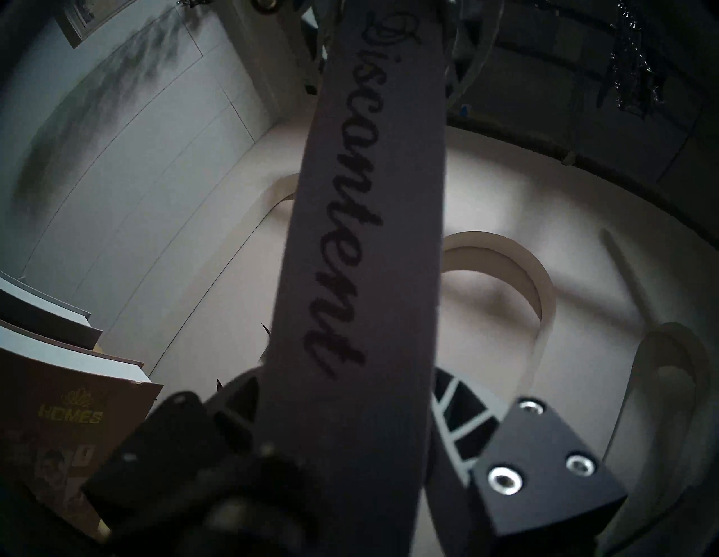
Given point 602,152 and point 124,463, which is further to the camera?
point 602,152

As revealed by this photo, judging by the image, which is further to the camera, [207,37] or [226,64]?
[226,64]

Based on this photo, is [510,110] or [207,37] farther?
[510,110]

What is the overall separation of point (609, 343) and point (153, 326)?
2.752 m

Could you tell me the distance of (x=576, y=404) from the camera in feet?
3.693

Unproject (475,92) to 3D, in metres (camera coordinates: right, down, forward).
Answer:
(1.533, -2.404, 3.154)

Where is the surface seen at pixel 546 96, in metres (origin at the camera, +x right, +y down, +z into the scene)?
(2.219, -2.141, 2.683)

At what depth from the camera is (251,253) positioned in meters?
2.049

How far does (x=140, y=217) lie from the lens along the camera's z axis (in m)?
1.696

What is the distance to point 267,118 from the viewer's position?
2.214m

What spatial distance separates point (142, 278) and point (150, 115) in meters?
1.156

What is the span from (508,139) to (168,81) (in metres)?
2.358

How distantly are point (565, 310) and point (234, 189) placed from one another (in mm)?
2355

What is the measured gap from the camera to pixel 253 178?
208.8cm

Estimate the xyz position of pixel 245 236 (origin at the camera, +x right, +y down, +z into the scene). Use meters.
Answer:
(-0.853, -0.338, 2.078)

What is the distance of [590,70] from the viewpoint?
7.040 feet

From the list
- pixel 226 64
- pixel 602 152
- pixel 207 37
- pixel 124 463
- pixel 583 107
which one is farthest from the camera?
pixel 602 152

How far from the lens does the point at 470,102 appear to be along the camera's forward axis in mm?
3308

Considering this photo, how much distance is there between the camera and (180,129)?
165.6 centimetres

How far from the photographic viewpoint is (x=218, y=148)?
1.978 m

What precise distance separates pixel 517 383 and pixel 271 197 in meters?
2.091

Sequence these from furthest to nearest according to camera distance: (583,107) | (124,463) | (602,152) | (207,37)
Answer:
1. (602,152)
2. (583,107)
3. (207,37)
4. (124,463)

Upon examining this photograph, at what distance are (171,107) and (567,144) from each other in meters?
2.692
